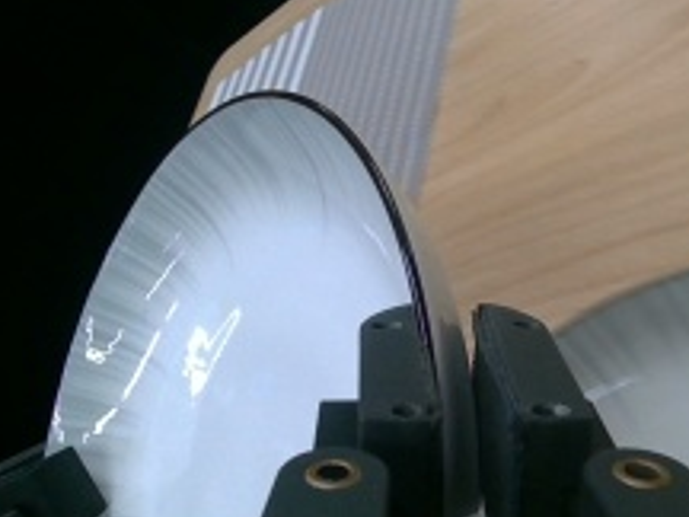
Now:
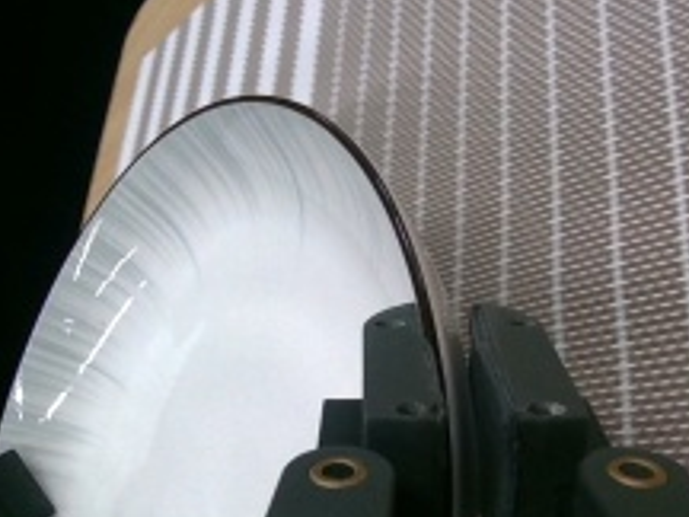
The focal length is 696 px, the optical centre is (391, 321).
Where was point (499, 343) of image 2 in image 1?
on the gripper
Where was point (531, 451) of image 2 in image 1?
on the gripper
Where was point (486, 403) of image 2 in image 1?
on the gripper
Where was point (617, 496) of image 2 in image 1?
on the gripper
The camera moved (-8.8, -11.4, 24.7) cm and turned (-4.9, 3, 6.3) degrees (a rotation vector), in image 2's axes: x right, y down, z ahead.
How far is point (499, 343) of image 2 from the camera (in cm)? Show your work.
In image 1: it moves with the camera, so can't triangulate
Depth by eye ≈ 9.0 cm
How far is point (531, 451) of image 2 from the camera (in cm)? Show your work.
In image 1: it moves with the camera, so can't triangulate
Depth by eye ≈ 7.4 cm
